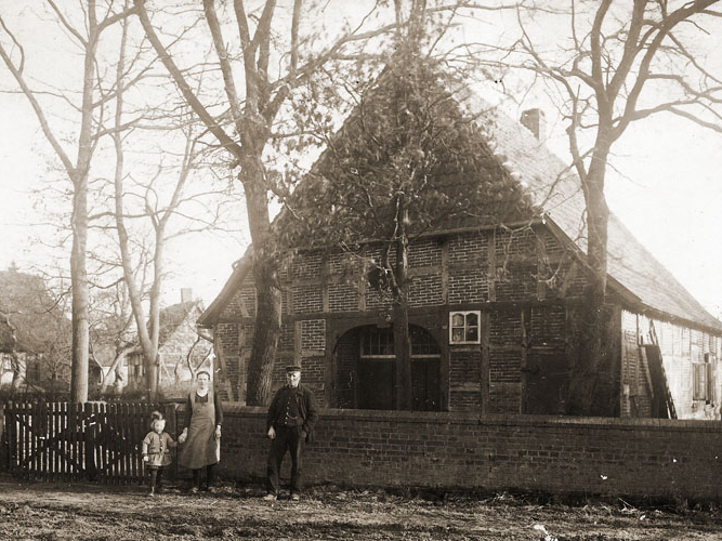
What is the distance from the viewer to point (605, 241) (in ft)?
36.3

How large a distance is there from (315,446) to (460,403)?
467cm

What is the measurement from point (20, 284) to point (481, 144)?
41537mm

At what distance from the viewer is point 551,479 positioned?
30.6ft

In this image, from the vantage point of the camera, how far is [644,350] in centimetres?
1507

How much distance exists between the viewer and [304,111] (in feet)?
36.7

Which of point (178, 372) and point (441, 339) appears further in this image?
point (178, 372)

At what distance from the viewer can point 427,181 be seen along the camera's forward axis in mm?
12351

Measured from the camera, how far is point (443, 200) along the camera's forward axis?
12.0m

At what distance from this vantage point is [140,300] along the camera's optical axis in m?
25.3

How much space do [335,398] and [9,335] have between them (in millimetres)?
30834

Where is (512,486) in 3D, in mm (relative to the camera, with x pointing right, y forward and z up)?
(1892, 9447, -2695)

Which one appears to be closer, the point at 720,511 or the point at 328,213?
the point at 720,511

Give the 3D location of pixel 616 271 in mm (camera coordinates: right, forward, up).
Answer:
(5202, 15377, -11)

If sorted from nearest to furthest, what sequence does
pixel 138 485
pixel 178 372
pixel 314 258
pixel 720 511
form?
pixel 720 511 < pixel 138 485 < pixel 314 258 < pixel 178 372

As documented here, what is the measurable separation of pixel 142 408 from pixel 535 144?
13959 millimetres

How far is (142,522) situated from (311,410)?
2.64 meters

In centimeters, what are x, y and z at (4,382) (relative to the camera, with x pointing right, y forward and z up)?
(-2324, 4995, -731)

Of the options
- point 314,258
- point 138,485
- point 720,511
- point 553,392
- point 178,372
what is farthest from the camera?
point 178,372

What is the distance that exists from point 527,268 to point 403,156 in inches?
175

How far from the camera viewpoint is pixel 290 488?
9.74 metres

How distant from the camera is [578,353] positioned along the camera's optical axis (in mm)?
11144

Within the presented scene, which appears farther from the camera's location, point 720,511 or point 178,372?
point 178,372
